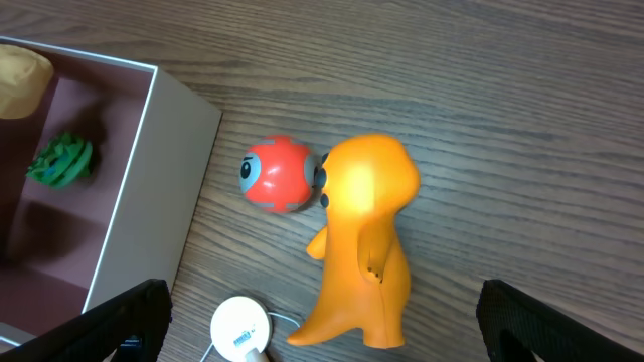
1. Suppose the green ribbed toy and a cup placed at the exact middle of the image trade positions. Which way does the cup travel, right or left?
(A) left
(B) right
A
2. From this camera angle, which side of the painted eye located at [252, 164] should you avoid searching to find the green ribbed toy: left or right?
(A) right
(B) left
A
